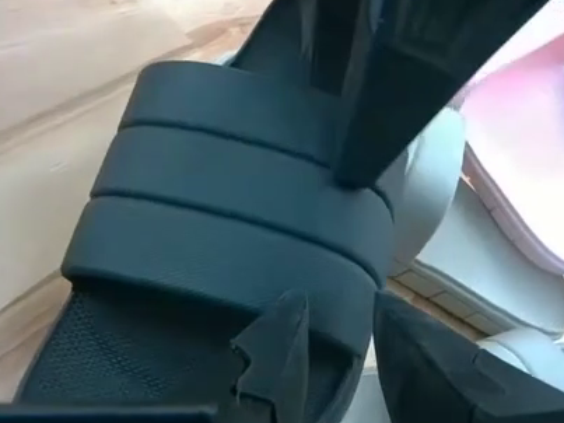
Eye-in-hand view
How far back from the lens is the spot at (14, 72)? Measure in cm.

19.5

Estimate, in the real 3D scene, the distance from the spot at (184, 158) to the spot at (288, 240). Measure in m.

0.035

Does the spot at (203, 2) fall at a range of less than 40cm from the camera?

Yes

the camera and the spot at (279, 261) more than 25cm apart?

No

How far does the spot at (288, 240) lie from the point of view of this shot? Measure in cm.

11.3

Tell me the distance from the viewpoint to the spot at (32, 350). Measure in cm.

15.6

